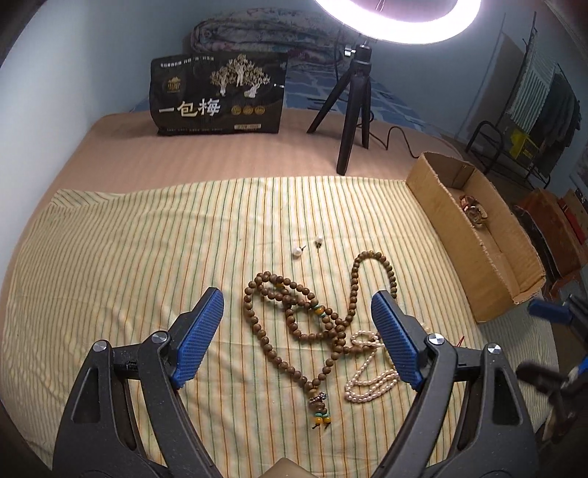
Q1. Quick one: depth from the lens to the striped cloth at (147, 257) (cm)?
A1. 19.6 cm.

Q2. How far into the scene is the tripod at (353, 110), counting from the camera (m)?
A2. 0.293 m.

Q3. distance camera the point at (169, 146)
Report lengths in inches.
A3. 12.7 in.

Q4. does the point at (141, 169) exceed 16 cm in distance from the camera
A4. Yes.

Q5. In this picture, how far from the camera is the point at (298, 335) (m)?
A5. 0.174 m.

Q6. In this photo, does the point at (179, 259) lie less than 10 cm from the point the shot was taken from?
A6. No.

